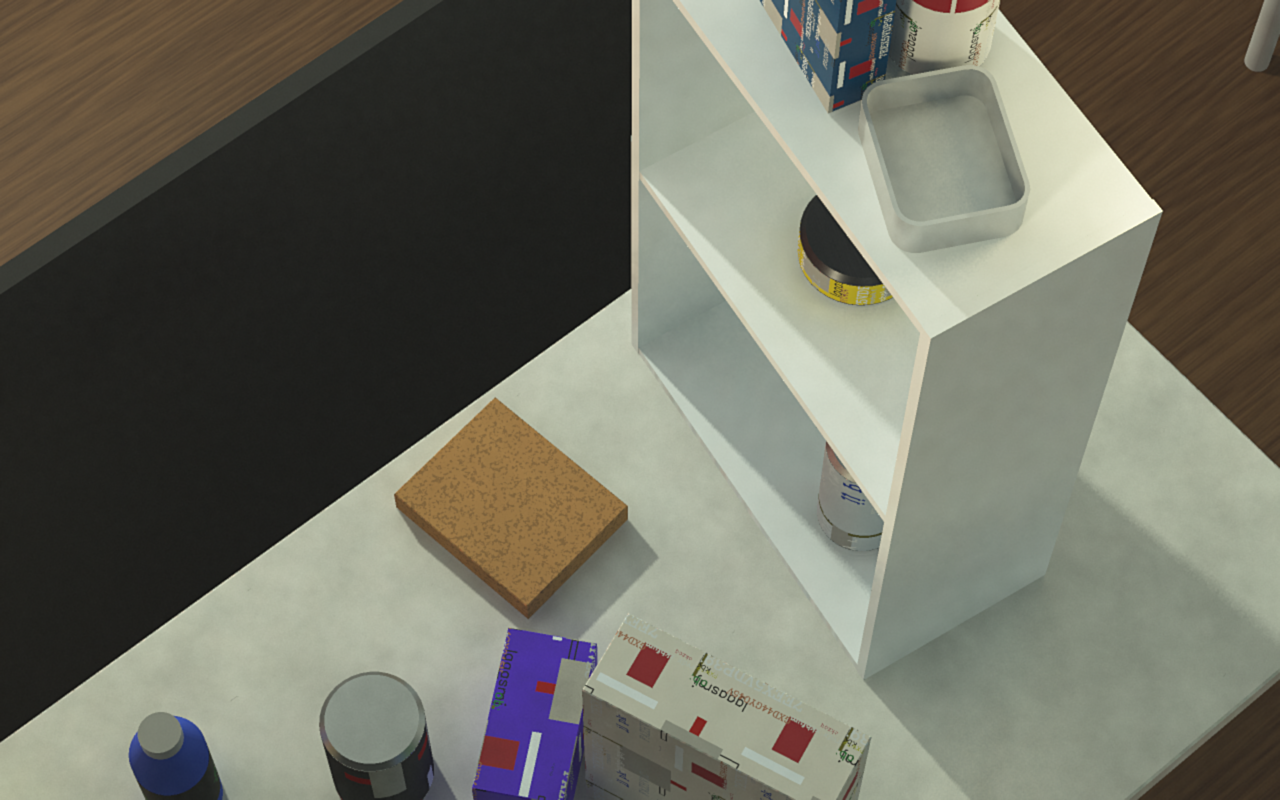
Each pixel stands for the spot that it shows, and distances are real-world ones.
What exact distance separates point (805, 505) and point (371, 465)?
2.405ft

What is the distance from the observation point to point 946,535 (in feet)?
6.355

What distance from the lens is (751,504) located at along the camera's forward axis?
2.159 meters

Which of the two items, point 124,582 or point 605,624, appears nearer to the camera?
point 605,624

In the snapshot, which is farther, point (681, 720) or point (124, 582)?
point (124, 582)

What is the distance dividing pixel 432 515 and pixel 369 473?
66.2cm

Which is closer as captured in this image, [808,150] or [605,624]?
[808,150]

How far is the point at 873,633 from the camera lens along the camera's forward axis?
6.643 ft

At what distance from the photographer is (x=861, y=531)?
6.907 ft

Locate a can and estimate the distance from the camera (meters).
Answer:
[377, 739], 1.965 meters

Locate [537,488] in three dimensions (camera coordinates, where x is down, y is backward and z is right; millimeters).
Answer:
(67, -2148, -78)

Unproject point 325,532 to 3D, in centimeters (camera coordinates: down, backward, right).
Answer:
(10.1, -215.8, -24.0)

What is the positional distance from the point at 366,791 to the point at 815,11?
68.1 centimetres

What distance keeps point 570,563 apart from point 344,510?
18.4 cm

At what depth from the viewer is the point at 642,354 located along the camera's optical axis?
7.286 feet

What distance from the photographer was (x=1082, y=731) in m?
2.086

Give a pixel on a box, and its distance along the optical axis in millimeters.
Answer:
(511, 507), 2141 millimeters

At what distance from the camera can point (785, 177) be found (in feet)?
6.519

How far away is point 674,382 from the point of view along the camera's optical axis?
2.207 m
